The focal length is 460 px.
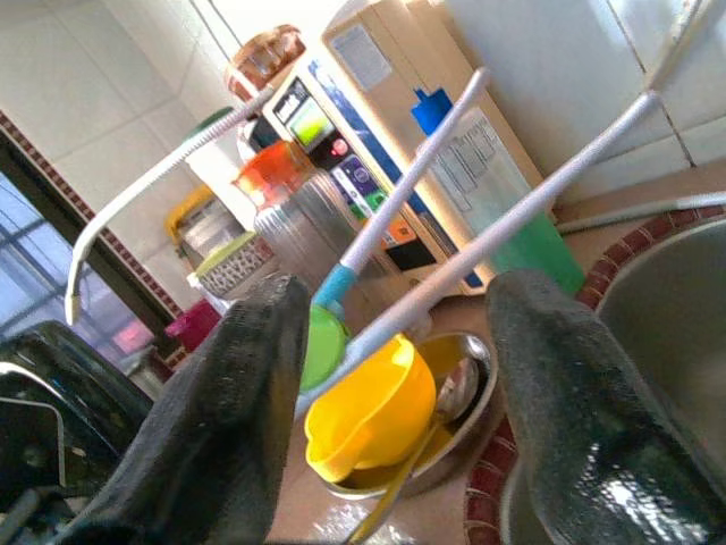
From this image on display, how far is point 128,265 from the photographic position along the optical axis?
0.86 m

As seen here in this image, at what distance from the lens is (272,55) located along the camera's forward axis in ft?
1.71

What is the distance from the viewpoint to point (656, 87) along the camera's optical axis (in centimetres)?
38.5

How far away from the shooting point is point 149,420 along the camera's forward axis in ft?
0.20

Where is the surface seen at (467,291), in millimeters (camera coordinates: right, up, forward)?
(102, -24, 435)

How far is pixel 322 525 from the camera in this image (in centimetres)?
31.7

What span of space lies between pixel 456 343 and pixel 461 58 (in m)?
0.28

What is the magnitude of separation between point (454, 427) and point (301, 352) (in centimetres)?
25.5

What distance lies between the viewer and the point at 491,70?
1.556ft

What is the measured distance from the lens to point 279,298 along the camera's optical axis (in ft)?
0.27

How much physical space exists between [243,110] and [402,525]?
0.42 m

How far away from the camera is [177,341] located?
2.443ft

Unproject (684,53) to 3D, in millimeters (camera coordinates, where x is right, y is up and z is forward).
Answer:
(258, 169, 360)

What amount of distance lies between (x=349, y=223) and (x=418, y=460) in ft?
0.81

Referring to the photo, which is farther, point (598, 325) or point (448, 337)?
point (448, 337)

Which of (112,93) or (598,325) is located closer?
(598,325)

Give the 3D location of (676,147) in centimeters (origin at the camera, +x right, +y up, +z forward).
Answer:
(28.3, 10.7, 40.4)

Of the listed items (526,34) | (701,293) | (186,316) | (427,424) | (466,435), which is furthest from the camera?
(186,316)

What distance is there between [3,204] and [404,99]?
0.86 metres

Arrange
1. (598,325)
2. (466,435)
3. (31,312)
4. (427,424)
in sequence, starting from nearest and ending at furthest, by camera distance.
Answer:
(598,325) < (466,435) < (427,424) < (31,312)

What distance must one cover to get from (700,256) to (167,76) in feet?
3.13

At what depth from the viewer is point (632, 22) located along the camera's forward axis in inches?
14.58
